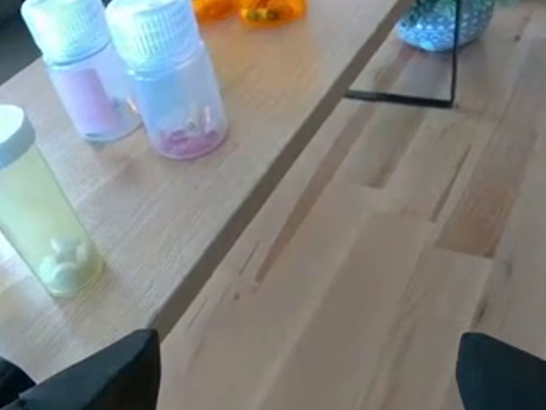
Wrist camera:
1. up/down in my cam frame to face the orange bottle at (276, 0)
Needs to go up.
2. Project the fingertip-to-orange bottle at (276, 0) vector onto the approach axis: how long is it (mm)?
Approximately 233 mm.
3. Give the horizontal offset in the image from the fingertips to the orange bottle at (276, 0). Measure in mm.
That's 8 mm left.
